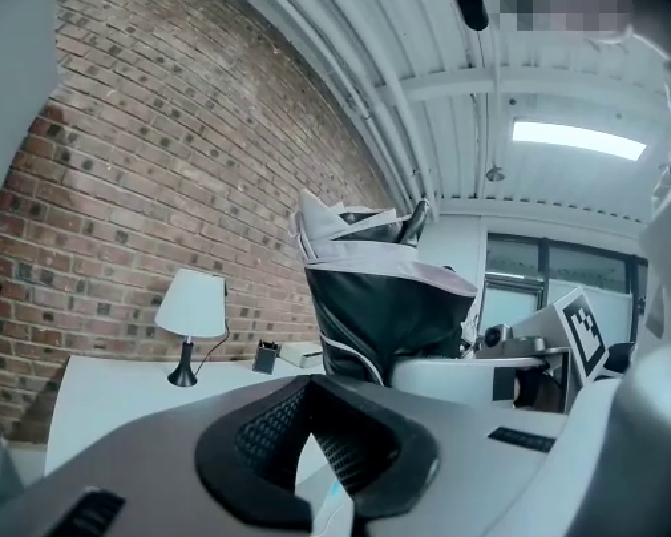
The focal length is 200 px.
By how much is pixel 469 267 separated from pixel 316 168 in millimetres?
2488

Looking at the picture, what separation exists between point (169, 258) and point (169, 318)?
25.3 centimetres

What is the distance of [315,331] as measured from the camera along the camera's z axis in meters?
1.339

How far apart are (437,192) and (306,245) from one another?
3.223 meters

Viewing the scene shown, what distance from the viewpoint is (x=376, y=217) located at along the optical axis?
0.392 ft

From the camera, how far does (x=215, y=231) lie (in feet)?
2.266

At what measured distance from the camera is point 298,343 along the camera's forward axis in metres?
1.128

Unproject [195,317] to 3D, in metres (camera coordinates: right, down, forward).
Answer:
(-0.372, 0.129, 0.450)

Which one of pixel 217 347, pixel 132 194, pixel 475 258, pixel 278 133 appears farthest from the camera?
pixel 475 258

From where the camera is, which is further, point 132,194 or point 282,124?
point 282,124

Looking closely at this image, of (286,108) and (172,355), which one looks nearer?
(172,355)

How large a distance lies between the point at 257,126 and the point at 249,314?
2.881 feet

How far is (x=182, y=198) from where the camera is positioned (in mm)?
565

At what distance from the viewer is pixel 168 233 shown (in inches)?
21.10

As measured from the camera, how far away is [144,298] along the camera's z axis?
18.85 inches

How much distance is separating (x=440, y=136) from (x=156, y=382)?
2.722 m

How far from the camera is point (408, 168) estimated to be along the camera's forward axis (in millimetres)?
1868

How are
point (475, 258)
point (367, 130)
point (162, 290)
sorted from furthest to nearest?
1. point (475, 258)
2. point (367, 130)
3. point (162, 290)

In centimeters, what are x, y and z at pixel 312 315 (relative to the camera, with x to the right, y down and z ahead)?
(-14.6, 31.3, 129.6)

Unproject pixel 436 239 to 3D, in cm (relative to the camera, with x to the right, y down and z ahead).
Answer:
(148.3, -42.6, 286.1)

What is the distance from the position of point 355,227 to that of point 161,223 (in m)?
0.718

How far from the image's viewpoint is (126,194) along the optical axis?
1.327 ft

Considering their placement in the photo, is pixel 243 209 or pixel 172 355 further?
pixel 243 209
